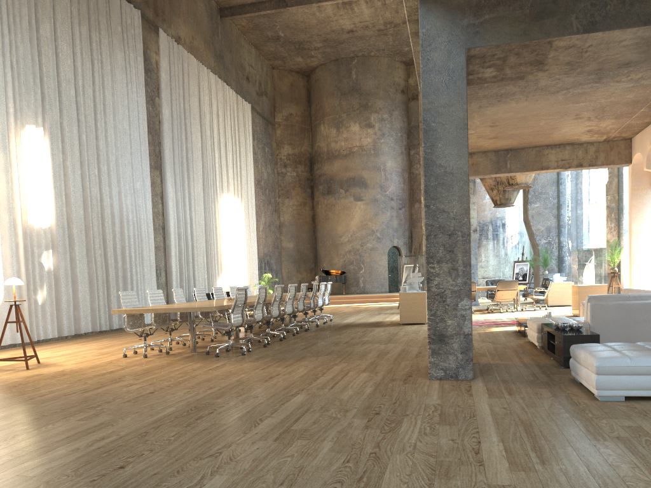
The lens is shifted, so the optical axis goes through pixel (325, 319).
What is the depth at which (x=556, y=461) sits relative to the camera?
10.3 feet

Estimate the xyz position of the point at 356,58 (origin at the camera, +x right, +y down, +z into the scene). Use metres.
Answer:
(1.49, -12.35, 26.39)

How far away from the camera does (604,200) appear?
126 ft

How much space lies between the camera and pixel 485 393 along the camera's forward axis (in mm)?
5015

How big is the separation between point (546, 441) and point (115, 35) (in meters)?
15.0

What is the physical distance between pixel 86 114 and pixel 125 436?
11393 millimetres

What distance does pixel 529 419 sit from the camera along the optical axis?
4063 mm

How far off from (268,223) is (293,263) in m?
2.86

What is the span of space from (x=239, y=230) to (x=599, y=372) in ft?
62.7

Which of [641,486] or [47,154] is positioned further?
[47,154]

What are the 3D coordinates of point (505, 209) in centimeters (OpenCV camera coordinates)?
(830, -508, 2574)

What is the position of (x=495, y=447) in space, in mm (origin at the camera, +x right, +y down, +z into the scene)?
(1044, 787, 3429)

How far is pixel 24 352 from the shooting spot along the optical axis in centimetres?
778

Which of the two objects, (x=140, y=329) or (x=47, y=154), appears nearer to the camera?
(x=140, y=329)

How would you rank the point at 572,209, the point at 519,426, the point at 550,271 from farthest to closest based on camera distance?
the point at 572,209 → the point at 550,271 → the point at 519,426

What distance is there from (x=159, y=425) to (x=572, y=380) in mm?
3858

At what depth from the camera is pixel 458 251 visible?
561cm

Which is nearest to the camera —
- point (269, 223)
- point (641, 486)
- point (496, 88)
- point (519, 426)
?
point (641, 486)

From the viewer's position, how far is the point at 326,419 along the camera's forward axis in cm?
428

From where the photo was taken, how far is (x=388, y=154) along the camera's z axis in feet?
88.3

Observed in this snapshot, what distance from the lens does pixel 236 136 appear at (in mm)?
22068

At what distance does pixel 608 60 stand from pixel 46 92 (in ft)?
35.3

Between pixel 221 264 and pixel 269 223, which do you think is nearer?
pixel 221 264
